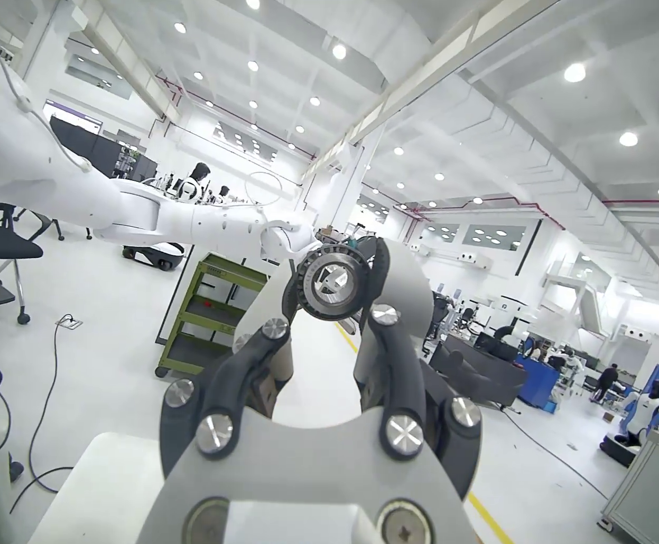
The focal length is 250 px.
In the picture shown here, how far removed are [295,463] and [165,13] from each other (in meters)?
7.009

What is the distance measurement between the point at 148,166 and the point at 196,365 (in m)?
5.565

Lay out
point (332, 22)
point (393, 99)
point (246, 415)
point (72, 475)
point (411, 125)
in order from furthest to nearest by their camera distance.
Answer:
point (411, 125) → point (393, 99) → point (332, 22) → point (72, 475) → point (246, 415)

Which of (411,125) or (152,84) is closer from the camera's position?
(411,125)

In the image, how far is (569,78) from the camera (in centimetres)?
269.8

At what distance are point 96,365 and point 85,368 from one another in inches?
2.09

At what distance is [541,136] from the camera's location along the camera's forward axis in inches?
149.74

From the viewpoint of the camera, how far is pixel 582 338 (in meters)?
5.728

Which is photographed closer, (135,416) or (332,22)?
(135,416)

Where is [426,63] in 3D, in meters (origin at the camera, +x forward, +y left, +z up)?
(3.138, -1.288, 2.763)

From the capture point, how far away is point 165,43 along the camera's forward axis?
4928 millimetres

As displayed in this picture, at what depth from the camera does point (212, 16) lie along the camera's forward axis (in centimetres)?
384.9

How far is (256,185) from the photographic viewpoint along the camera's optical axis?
263.79 inches

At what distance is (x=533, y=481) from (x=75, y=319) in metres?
3.727

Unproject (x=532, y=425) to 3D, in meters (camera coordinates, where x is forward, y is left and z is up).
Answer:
(3.187, -2.601, -1.971)

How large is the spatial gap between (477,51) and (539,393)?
182.30 inches

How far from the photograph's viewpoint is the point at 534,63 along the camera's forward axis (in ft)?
9.075

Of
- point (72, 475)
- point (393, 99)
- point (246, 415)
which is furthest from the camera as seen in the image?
point (393, 99)

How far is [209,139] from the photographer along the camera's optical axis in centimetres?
651.9

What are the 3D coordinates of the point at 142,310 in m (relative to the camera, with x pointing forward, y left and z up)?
(2.039, 1.565, -0.325)

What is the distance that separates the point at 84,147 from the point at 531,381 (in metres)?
8.145

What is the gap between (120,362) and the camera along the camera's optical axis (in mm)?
1437

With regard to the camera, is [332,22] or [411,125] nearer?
[332,22]
